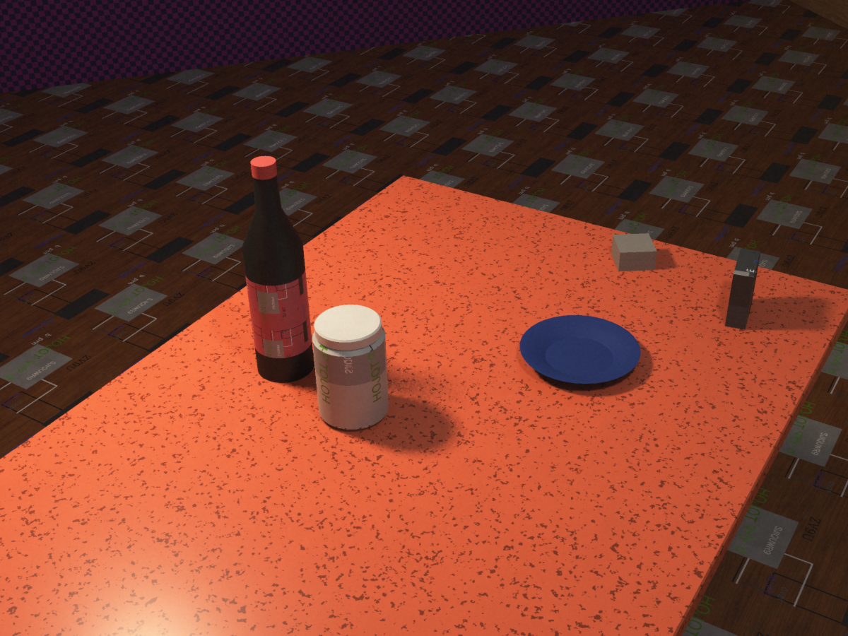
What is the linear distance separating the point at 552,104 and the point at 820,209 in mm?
1181

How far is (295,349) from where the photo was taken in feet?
4.57

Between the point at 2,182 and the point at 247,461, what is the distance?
276.0 cm

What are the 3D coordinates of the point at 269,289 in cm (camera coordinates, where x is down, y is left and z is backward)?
(-3.6, 19.2, -133.8)

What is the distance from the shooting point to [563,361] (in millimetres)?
1438

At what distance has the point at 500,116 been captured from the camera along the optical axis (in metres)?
4.07

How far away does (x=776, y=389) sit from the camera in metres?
1.38

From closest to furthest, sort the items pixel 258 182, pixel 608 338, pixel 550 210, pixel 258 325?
pixel 258 182 → pixel 258 325 → pixel 608 338 → pixel 550 210

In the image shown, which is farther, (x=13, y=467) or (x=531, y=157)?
(x=531, y=157)

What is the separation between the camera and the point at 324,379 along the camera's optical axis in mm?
1296

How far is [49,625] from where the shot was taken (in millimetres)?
1083

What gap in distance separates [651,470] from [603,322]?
29.0 cm

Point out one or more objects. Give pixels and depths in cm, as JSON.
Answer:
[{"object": "jar", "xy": [350, 367], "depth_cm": 127.2}, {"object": "block", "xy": [634, 252], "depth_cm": 162.1}]

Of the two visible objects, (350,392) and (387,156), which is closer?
(350,392)

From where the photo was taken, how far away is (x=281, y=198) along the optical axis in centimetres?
353.7

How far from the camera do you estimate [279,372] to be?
140.8cm

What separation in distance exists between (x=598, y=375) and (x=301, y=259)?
0.41 m

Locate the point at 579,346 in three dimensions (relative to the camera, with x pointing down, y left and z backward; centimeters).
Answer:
(3.9, -21.1, -146.6)
